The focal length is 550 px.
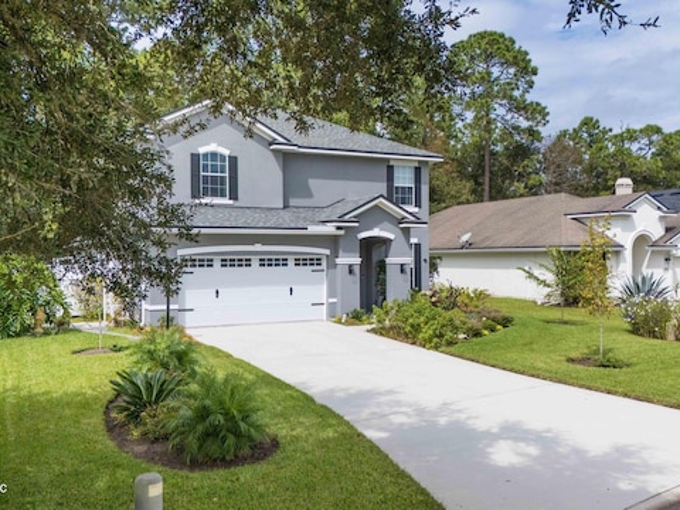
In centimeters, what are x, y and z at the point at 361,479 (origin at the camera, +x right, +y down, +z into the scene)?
(20, 208, 512)

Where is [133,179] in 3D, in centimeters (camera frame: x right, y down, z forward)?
(-153, -56, 406)

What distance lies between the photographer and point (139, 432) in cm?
606

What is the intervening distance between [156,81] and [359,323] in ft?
40.2

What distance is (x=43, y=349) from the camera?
11.4m

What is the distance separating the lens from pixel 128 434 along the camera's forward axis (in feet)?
20.4

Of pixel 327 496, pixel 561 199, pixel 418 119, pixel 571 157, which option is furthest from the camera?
pixel 571 157

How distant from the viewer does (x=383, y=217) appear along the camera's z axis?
17.8m

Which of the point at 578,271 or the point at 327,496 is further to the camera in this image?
the point at 578,271

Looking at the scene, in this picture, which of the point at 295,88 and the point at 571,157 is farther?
the point at 571,157

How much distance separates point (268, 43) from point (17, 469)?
180 inches

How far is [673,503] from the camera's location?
5016 millimetres

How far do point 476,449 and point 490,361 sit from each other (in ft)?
16.6

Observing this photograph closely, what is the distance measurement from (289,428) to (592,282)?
786 centimetres

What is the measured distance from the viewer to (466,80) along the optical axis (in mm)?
4745

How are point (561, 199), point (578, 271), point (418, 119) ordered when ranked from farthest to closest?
1. point (561, 199)
2. point (578, 271)
3. point (418, 119)

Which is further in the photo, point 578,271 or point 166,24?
point 578,271

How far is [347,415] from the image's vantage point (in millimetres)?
7364

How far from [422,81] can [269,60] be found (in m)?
1.43

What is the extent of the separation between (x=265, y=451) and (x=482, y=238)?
22.0 meters

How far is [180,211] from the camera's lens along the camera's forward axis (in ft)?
16.1

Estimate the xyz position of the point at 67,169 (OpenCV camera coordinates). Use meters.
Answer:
(-1.59, -0.50, 3.17)

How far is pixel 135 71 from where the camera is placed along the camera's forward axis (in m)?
4.30
